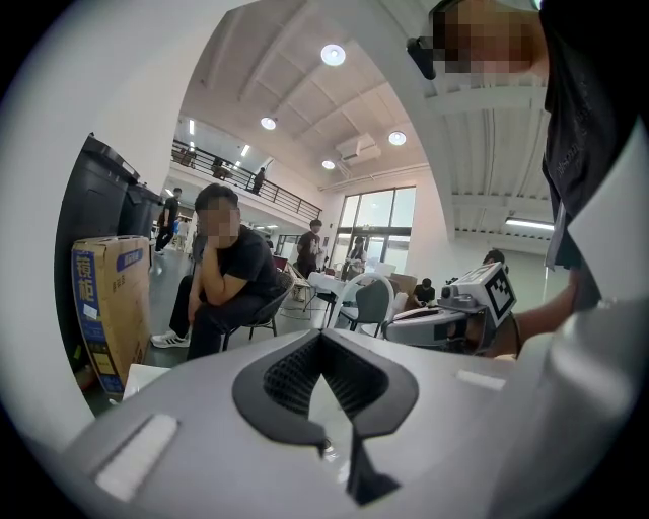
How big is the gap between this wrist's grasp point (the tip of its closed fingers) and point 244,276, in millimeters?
651

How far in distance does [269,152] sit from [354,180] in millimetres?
3629

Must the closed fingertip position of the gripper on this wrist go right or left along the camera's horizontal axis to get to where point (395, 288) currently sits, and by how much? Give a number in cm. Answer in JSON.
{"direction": "right", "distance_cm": 65.5}

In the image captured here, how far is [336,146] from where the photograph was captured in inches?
201.01

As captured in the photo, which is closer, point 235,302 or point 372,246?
point 235,302

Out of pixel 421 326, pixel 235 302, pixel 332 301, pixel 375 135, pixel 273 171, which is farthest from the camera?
pixel 273 171

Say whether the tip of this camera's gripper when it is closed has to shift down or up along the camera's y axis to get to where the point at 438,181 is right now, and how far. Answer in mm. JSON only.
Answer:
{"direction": "up", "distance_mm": 1169}

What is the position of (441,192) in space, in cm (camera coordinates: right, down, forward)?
(193.6, -106.3, 200.4)

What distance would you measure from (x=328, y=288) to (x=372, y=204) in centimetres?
507.4

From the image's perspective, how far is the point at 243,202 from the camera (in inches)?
197.86

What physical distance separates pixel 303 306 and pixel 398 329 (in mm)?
2636

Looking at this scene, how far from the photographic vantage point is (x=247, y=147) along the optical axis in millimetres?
4804

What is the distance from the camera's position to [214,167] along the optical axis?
170.58 inches

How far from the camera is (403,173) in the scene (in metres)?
4.761

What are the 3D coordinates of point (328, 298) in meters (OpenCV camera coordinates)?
(0.085, 0.587, 2.140)

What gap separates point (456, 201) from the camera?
217.5cm

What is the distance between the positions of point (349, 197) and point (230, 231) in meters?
7.007

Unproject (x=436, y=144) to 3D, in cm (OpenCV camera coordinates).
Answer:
(129.3, -128.1, 125.4)

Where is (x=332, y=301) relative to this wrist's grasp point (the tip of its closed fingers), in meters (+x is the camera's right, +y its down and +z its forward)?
(0.128, 0.546, 1.918)

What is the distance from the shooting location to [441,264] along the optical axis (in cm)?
364.0

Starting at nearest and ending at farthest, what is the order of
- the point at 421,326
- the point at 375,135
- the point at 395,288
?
1. the point at 421,326
2. the point at 395,288
3. the point at 375,135

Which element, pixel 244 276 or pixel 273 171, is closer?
pixel 244 276

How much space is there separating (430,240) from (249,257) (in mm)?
4851

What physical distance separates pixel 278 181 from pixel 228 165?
80.12 inches

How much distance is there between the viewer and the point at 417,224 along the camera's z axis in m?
4.325

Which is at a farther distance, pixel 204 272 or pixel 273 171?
pixel 273 171

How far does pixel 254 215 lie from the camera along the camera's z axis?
579.0 cm
